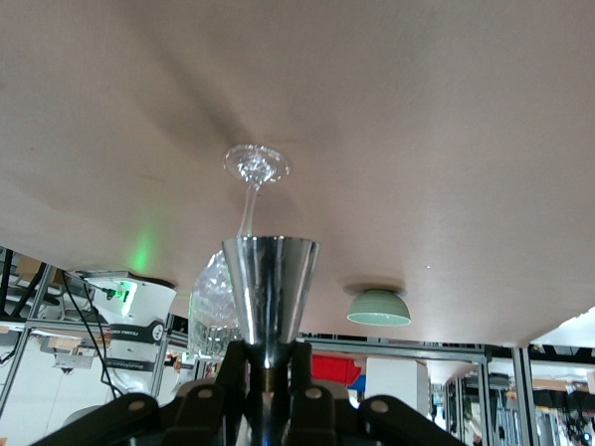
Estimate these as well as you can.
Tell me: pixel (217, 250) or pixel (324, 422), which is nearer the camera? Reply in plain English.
Pixel (324, 422) is the nearer one.

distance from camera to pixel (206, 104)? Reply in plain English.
Around 32.2 centimeters.

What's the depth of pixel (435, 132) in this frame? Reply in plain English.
Its depth is about 32.8 centimeters.

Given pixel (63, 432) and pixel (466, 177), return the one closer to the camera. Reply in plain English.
Pixel (63, 432), I think.

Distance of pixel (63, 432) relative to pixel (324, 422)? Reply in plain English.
Somewhere around 6.8 centimeters.

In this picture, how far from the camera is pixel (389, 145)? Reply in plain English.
I'd say 35.2 centimeters.

